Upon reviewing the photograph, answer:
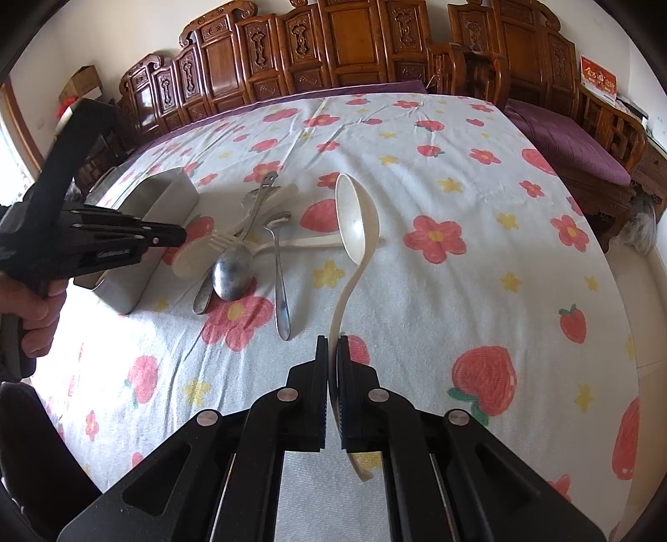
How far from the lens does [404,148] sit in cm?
30.2

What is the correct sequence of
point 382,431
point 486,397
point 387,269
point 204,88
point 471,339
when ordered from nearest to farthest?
point 382,431, point 486,397, point 471,339, point 387,269, point 204,88

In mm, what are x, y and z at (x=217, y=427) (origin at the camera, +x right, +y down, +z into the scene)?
(-33, 42, 60)

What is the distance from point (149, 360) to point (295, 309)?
5.93 inches

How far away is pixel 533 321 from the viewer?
0.148 m

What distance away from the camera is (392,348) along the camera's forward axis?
16.3cm

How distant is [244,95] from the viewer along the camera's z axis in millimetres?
1036

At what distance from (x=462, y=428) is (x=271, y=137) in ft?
1.553

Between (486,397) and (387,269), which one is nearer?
(486,397)

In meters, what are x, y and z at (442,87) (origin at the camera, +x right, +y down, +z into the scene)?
(0.370, -0.651, 0.622)

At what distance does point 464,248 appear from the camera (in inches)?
7.74

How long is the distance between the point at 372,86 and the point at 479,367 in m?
1.158

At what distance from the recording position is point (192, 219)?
0.294 metres

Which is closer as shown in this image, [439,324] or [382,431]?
[382,431]

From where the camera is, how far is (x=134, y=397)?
0.544ft

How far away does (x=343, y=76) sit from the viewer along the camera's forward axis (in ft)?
2.969

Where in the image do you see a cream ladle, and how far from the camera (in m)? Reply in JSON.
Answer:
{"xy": [357, 221], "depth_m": 0.150}

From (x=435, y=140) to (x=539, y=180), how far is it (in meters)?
0.159

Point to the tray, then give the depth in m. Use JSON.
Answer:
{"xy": [167, 196], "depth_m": 0.257}
